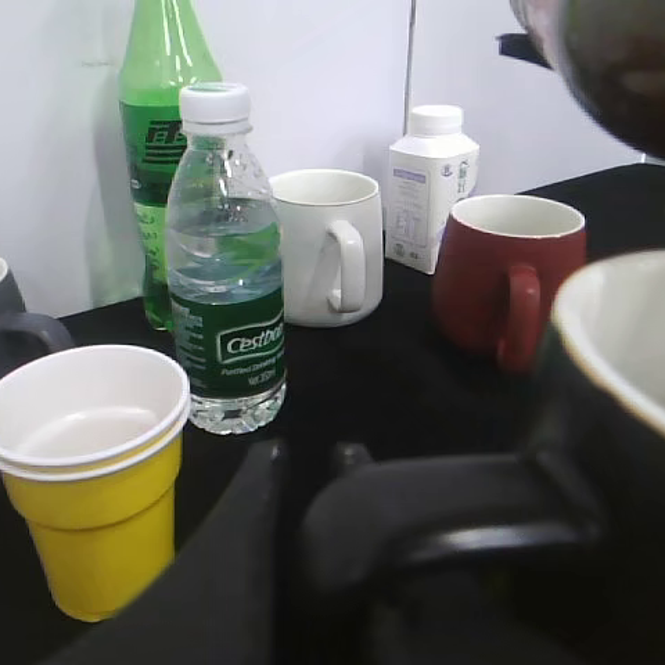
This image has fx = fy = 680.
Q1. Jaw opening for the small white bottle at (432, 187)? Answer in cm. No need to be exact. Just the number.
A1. 7

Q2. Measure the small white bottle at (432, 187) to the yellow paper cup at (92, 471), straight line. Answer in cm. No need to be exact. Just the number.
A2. 39

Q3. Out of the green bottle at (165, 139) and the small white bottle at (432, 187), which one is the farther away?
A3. small white bottle

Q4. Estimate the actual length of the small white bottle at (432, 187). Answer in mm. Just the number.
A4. 132

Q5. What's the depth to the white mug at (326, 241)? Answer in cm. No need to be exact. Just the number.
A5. 44

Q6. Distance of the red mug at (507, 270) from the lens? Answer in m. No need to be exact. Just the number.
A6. 0.39

